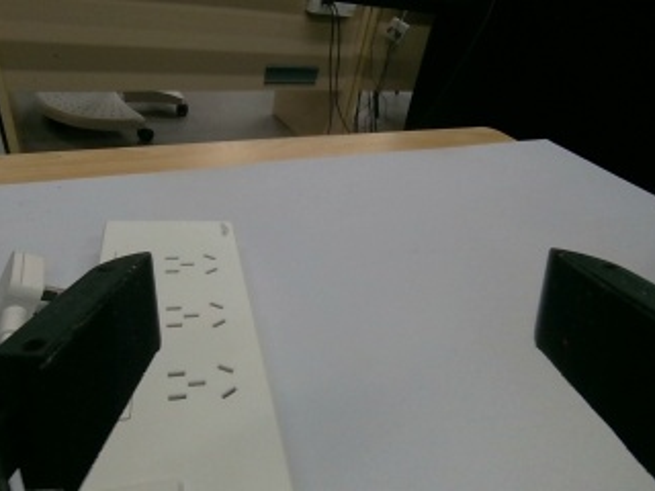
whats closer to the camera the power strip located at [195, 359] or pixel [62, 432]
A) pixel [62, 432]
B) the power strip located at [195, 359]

A

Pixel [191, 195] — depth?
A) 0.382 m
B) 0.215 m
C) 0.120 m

A

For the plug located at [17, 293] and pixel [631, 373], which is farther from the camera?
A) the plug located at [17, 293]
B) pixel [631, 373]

A

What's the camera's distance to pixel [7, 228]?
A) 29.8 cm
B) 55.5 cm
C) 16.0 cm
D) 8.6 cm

A

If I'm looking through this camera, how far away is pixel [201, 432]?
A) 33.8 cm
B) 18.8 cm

B

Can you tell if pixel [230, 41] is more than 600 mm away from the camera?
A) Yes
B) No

A

